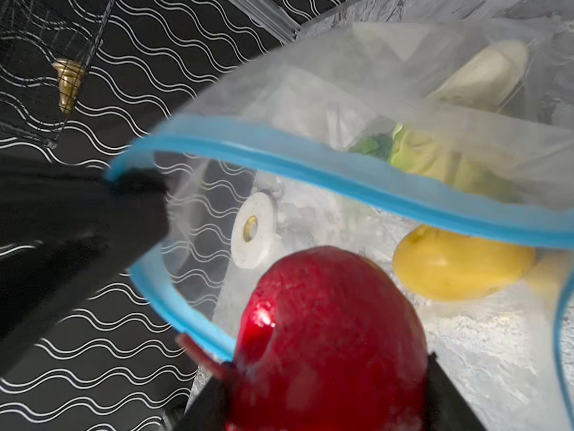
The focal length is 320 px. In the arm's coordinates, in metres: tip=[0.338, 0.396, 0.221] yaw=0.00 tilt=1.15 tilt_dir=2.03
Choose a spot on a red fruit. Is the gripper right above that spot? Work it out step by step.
Red fruit: at (331, 353)
Where the gripper would land: (322, 377)
Error right in the image: about 0.020 m
Error up in the image: about 0.005 m
Image right, in the arm's axes = (cos(yaw), sin(yaw)) = (cos(0.00), sin(0.00)) = (1.000, 0.000)
Image up, in the arm's axes = (-sin(yaw), cos(yaw)) = (0.000, 1.000)
Move = error right * image right + error up * image up = 0.020 * (1.000, 0.000) + 0.005 * (0.000, 1.000) = (0.020, 0.005) m
Target = tip + move = (0.338, 0.396) + (0.020, 0.005) = (0.358, 0.401) m
Length of the move = sqrt(0.020^2 + 0.005^2) = 0.021 m
Lined up (within 0.02 m)? 0.021 >= 0.02, so no
